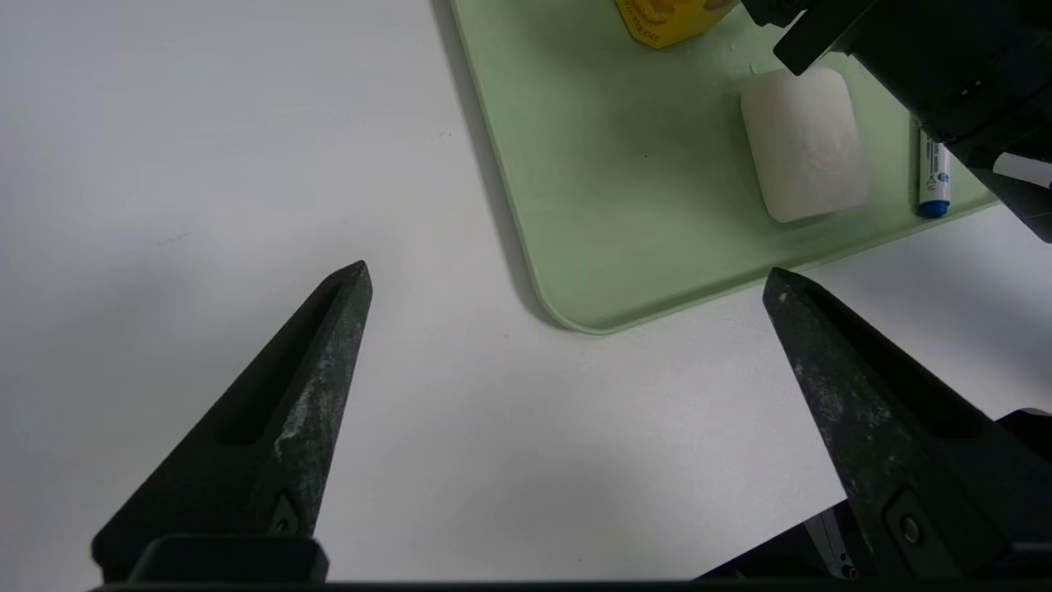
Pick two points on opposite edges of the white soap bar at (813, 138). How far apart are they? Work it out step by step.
Actual size ≈ 6.6 cm
Opposite edges: (751, 155), (858, 127)
Size in the image = √((858 − 751)² + (155 − 127)²) = 111 px
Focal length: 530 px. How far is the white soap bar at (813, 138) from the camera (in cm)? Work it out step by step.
Depth = focal length × actual size ÷ size in the image = 530 × 6.6 ÷ 111 = 31.5 cm
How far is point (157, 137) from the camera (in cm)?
22.5
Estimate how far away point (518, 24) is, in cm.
27.8
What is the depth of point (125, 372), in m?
0.214
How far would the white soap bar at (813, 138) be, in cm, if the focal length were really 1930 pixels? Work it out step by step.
Depth = focal length × actual size ÷ size in the image = 1930 × 6.6 ÷ 111 = 114.8 cm
